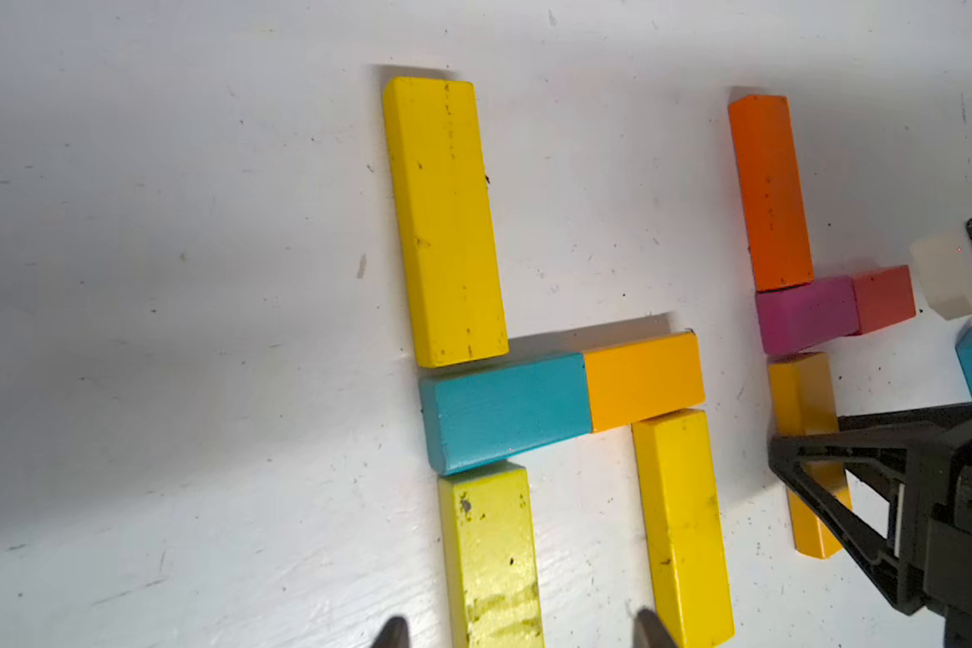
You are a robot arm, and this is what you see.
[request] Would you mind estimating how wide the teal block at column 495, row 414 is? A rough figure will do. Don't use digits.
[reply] One inch
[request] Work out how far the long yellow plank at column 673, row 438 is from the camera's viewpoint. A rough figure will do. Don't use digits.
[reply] Nine inches
